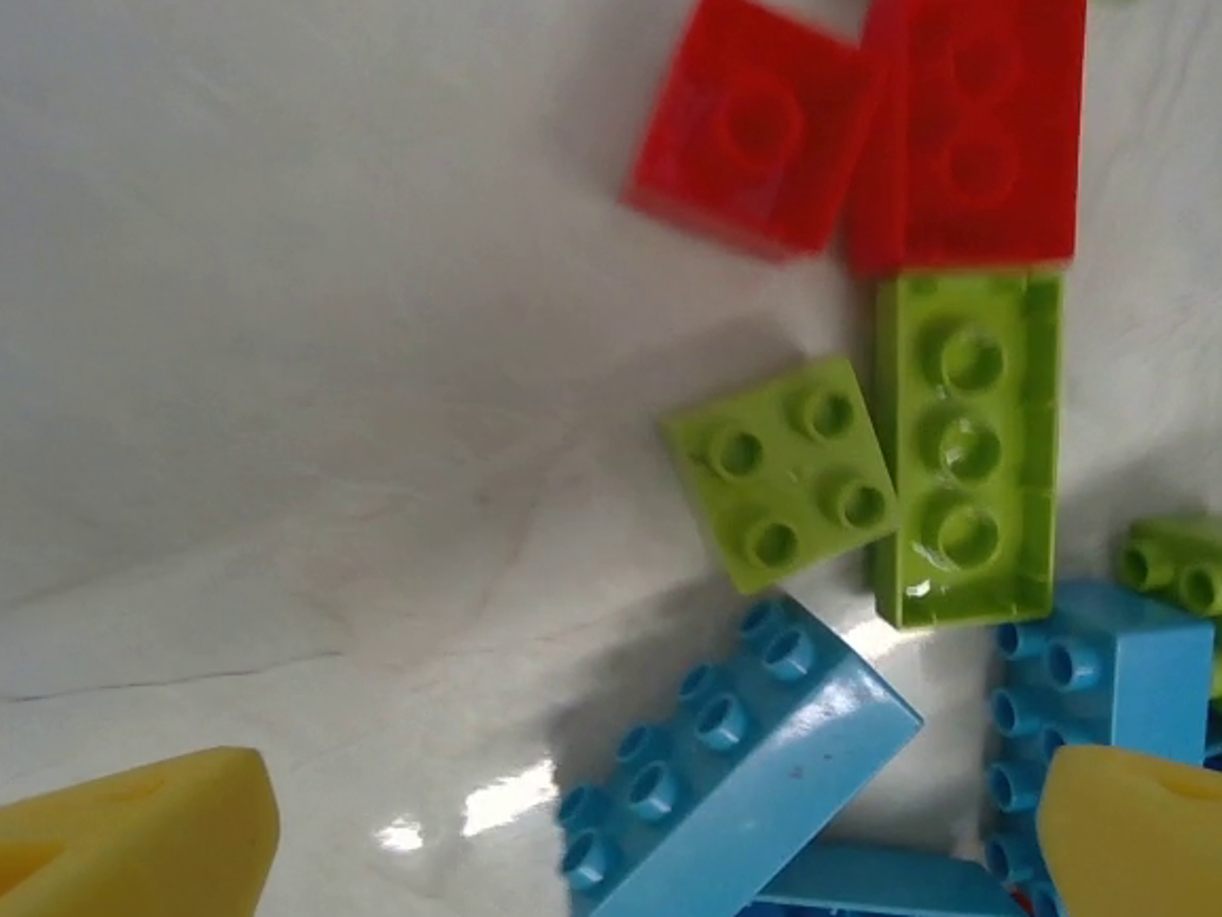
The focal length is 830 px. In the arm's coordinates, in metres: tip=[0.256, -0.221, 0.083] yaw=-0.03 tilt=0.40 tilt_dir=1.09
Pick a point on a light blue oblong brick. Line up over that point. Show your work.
Light blue oblong brick: at (735, 782)
Going straight down, the gripper lands at: (592, 633)
Offset right in the picture: about 0.019 m
Offset up in the picture: about -0.016 m
Picture right, in the arm's axes = (cos(yaw), sin(yaw)) = (cos(-0.03), sin(-0.03)) = (1.000, -0.030)
Picture up, in the arm's axes = (-sin(yaw), cos(yaw)) = (0.030, 1.000)
Move = offset right * picture right + offset up * picture up = 0.019 * (1.000, -0.030) + (-0.016) * (0.030, 1.000) = (0.019, -0.017) m
Target = tip + move = (0.256, -0.221) + (0.019, -0.017) = (0.275, -0.238) m
Length of the move = sqrt(0.019^2 + (-0.017)^2) = 0.025 m
Already lined up (within 0.02 m)? 0.025 >= 0.02, so no
